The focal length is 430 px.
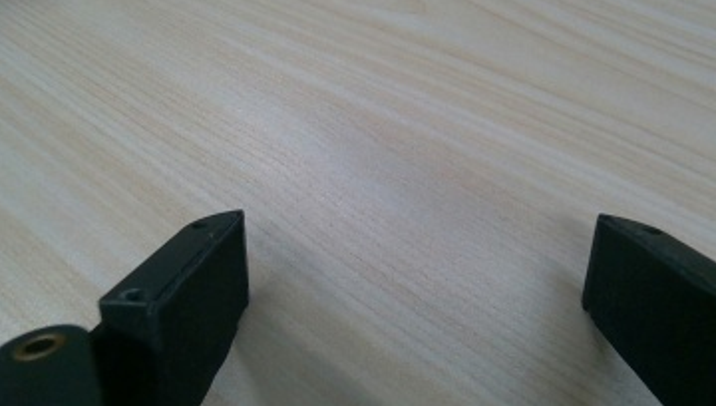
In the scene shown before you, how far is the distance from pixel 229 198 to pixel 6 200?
2.42 inches

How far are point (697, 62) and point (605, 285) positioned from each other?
0.343ft

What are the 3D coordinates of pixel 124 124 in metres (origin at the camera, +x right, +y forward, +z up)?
(-0.070, 0.132, 0.024)

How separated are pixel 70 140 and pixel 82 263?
42 mm

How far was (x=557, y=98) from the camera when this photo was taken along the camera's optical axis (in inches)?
5.20

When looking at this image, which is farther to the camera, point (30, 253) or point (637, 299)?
point (30, 253)

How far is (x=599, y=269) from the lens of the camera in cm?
8.5

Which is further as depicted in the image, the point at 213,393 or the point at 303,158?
the point at 303,158

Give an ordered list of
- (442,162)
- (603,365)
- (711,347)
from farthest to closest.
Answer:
(442,162)
(603,365)
(711,347)

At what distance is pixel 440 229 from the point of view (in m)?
0.113

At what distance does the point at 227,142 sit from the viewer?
12.8cm

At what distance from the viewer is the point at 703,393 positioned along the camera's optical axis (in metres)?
0.062

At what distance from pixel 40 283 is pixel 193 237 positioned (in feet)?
0.198

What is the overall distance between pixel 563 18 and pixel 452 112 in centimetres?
6.0

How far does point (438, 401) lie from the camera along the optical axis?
9.3 centimetres

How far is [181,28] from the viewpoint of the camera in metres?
0.152

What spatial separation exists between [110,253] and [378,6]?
0.117 meters

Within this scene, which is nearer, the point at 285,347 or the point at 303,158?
the point at 285,347

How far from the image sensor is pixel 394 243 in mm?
111

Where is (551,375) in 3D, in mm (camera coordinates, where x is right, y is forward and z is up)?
(44, 95, -39)

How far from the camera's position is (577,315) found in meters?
0.101

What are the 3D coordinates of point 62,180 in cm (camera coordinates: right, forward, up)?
(-8.3, 12.4, 0.6)

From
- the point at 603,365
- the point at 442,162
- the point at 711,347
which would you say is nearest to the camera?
the point at 711,347
